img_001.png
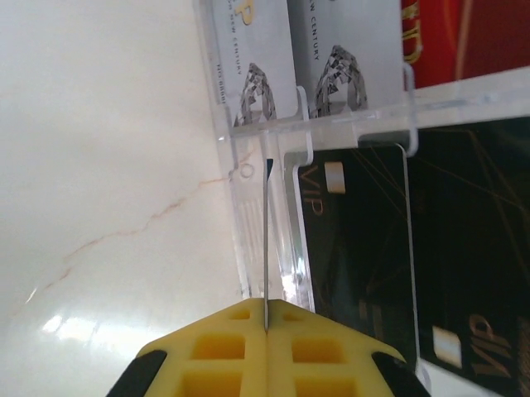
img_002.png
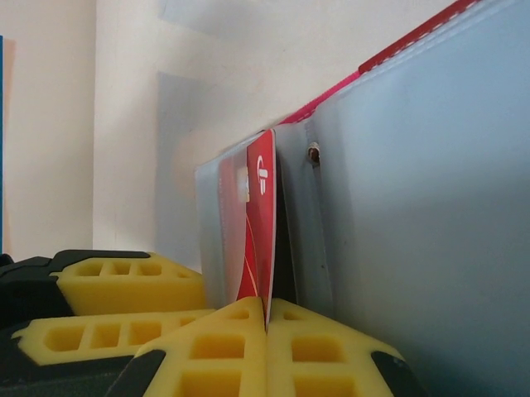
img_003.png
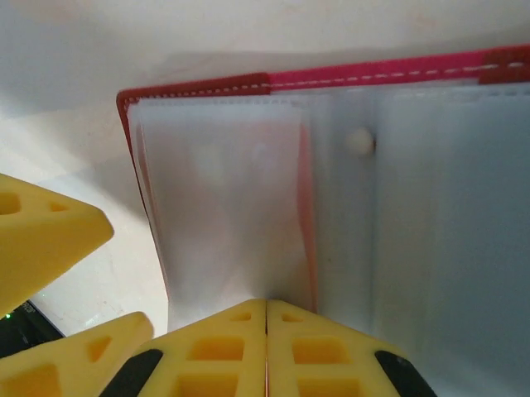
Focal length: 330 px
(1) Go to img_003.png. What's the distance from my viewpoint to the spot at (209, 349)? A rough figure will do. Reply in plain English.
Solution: The distance between the lens and the spot at (209, 349) is 7 centimeters.
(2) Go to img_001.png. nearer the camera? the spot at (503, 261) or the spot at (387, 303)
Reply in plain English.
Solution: Between the spot at (503, 261) and the spot at (387, 303), the one that comes first in depth is the spot at (503, 261).
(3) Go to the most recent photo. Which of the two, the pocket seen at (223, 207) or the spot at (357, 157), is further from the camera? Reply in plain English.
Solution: Measured from the camera, the farther of the pocket seen at (223, 207) and the spot at (357, 157) is the pocket seen at (223, 207).
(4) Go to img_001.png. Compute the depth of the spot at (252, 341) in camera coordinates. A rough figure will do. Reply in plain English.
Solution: The distance between the camera and the spot at (252, 341) comes out to 7 centimeters.
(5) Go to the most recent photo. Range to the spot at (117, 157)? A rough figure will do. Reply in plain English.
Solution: By my estimate, the spot at (117, 157) is 13 centimeters from the camera.
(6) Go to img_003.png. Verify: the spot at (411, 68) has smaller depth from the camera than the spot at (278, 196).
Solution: yep
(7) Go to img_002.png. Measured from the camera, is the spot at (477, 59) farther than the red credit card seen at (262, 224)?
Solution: nope
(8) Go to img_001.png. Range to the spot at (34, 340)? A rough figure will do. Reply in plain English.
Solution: The estimated depth of the spot at (34, 340) from the camera is 16 centimeters.
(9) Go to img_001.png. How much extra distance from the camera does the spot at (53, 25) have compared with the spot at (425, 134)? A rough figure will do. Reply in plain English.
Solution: The extra depth of the spot at (53, 25) over the spot at (425, 134) is 4 centimeters.
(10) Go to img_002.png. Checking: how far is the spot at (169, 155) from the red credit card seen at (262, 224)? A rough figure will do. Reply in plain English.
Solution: The straight-line distance between the spot at (169, 155) and the red credit card seen at (262, 224) is 15 centimeters.
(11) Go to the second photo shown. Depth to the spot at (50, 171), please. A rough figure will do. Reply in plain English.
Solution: The spot at (50, 171) lies at roughly 57 centimeters from the camera.
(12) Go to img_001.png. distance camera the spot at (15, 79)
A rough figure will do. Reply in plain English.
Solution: The spot at (15, 79) has a depth from the camera of 14 centimeters.
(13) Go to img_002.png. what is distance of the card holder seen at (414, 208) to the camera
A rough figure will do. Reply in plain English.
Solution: From the lens, the card holder seen at (414, 208) is about 7 centimeters away.
